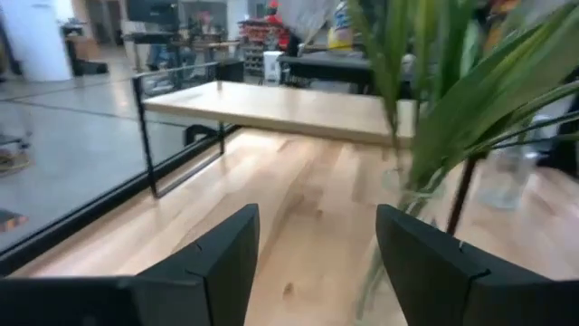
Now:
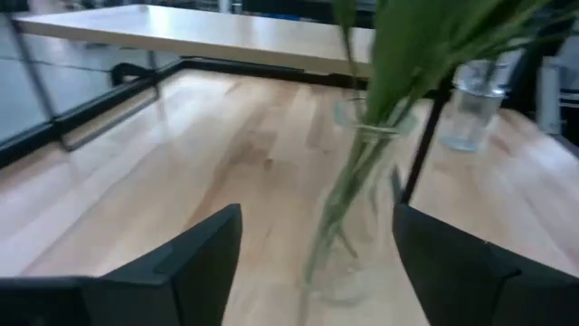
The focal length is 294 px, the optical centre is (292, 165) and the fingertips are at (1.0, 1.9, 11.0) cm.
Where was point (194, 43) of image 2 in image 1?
[259, 119]
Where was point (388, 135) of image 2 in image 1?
[425, 199]
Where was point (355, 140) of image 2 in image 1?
[399, 203]
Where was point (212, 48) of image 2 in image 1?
[273, 122]
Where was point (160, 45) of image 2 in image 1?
[233, 119]
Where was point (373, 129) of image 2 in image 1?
[413, 195]
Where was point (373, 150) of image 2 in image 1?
[413, 210]
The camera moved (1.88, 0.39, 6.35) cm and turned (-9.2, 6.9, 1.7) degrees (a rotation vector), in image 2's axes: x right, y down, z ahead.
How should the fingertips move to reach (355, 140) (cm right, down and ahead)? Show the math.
Match in image 1: (399, 203)
Lens distortion: small
With the camera's turn undone = (399, 203) rotated by (9.2, -6.9, -1.7) degrees = (360, 152)
Disparity in y = 152 - 140 = 12 px
Pixels from centre = 152 - 165 = -13 px
Depth = (focal length * move down - pixels from centre * move ahead) / disparity = (294 * 0.39 - (-13) * 6.35) / 12 = (114.66 - (-82.55)) / 12 = 197.21 / 12 = 16.4 cm
Right of the camera = (x - centre x) * depth / focal length = (355 - 292) * 16.4 / 294 = 3.5 cm
Down from the camera = (y - centre y) * depth / focal length = (140 - 165) * 16.4 / 294 = -1.4 cm
From the fingertips = (right, down, depth) - fingertips = (3.5, -1.4, 16.4) - (1.0, 1.9, 11.0) = (2.5, -3.3, 5.4) cm
Between the fingers? no
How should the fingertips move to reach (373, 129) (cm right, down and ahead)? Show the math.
Match in image 1: (413, 195)
Lens distortion: small
With the camera's turn undone = (413, 195) rotated by (9.2, -6.9, -1.7) degrees = (373, 144)
Disparity in y = 144 - 129 = 15 px
Pixels from centre = 144 - 165 = -21 px
Depth = (focal length * move down - pixels from centre * move ahead) / disparity = (294 * 0.39 - (-21) * 6.35) / 15 = (114.66 - (-133.35)) / 15 = 248.01 / 15 = 16.5 cm
Right of the camera = (x - centre x) * depth / focal length = (373 - 292) * 16.5 / 294 = 4.5 cm
Down from the camera = (y - centre y) * depth / focal length = (129 - 165) * 16.5 / 294 = -2.0 cm
From the fingertips = (right, down, depth) - fingertips = (4.5, -2.0, 16.5) - (1.0, 1.9, 11.0) = (3.5, -3.9, 5.5) cm
Between the fingers? no
